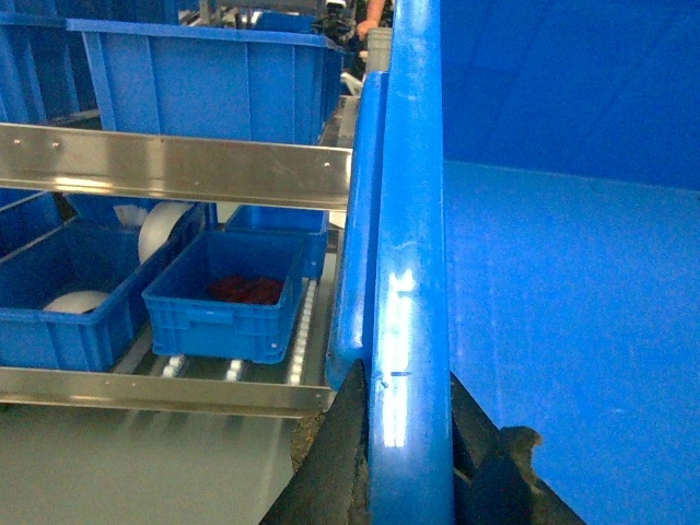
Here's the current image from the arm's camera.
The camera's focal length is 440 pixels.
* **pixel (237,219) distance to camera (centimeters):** 147
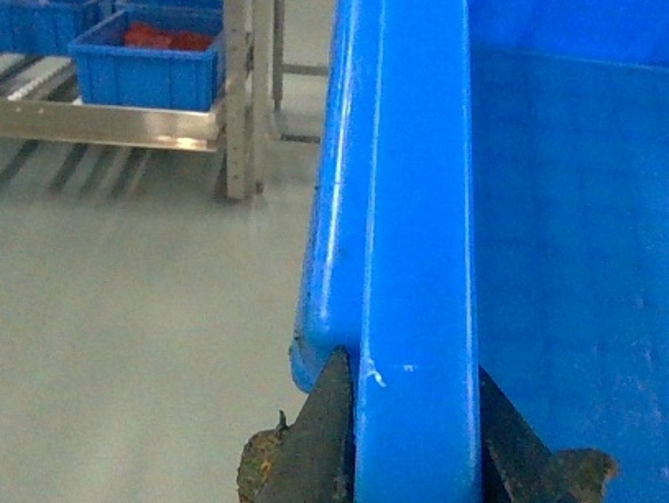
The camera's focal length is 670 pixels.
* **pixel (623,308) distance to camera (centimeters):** 26
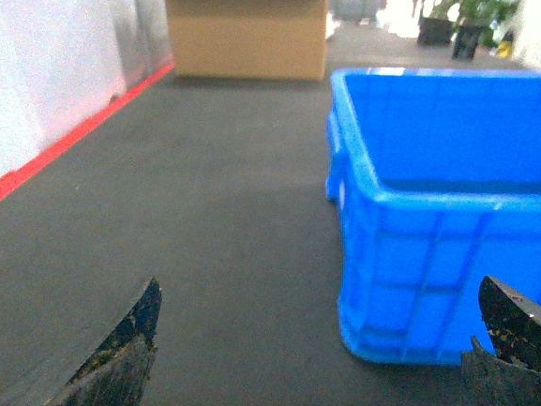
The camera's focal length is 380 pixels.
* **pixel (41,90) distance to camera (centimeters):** 75
